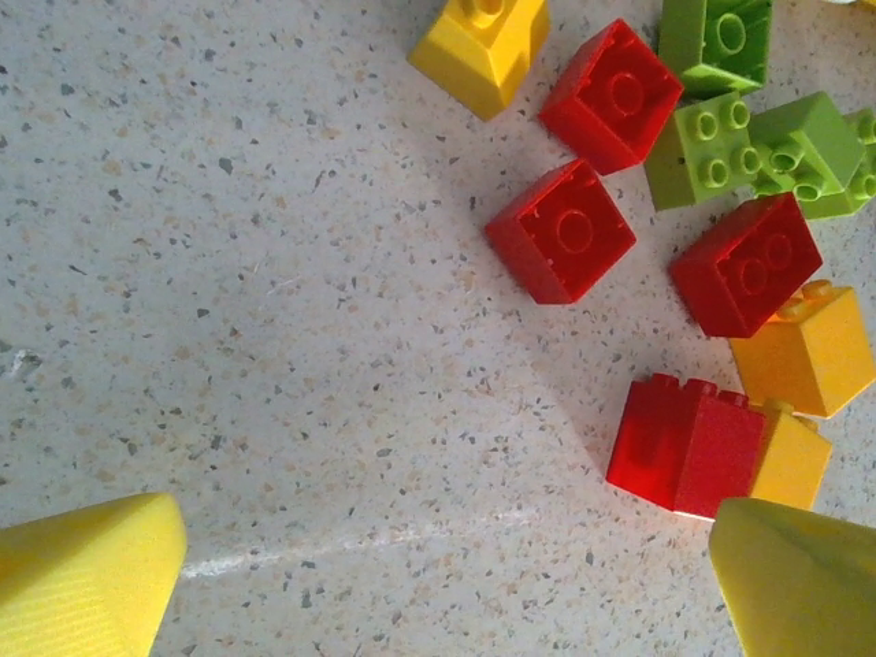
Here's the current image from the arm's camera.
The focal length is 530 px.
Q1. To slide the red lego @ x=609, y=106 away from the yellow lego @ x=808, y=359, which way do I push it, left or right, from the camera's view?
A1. left

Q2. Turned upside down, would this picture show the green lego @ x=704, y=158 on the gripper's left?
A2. yes

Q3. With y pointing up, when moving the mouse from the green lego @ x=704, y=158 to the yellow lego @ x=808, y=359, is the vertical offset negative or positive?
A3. negative

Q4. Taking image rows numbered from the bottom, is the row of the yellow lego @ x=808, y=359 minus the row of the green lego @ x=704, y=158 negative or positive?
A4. negative

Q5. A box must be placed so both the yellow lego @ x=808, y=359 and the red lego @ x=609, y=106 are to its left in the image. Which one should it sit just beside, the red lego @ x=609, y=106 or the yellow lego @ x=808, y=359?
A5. the yellow lego

